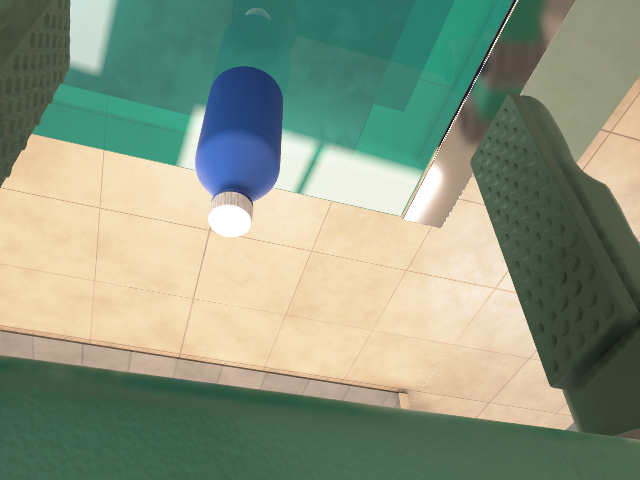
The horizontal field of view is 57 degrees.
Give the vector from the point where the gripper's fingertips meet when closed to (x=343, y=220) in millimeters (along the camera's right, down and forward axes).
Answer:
(80, -24, 1745)

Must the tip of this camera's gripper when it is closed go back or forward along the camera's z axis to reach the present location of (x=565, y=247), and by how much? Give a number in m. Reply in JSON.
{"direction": "back", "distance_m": 0.030}

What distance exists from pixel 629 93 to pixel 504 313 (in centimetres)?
92.0

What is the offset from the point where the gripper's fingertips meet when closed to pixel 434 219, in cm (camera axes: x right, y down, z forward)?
(13.5, 1.5, 53.2)

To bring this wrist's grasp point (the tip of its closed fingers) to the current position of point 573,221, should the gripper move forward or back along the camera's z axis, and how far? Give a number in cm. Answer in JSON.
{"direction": "back", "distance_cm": 3.0}

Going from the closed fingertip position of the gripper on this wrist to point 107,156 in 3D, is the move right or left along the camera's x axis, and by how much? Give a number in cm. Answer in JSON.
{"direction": "left", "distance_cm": 60.2}

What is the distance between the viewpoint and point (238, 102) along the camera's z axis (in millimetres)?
495

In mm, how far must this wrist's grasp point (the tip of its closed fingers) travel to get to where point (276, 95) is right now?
409

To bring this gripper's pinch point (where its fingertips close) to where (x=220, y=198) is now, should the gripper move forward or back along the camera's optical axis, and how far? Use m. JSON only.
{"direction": "forward", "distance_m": 0.294}

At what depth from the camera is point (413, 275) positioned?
2065 mm

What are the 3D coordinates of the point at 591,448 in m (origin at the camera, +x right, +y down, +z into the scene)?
(0.026, 0.020, 0.056)

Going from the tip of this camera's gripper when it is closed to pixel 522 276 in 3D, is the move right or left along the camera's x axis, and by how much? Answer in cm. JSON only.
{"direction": "right", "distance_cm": 4.8}

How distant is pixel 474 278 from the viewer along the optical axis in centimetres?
208.2

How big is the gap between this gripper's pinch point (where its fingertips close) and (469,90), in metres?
0.460

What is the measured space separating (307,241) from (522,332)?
3.154ft

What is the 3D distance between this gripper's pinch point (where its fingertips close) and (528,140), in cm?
5.5

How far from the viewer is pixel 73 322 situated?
219.9cm

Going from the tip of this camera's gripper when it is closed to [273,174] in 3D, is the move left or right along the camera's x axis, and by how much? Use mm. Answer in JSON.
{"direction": "left", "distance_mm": 32}

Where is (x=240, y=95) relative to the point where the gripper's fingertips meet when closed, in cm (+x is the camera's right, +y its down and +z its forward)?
(-6.1, -8.4, 36.3)

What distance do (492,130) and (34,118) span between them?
0.339ft
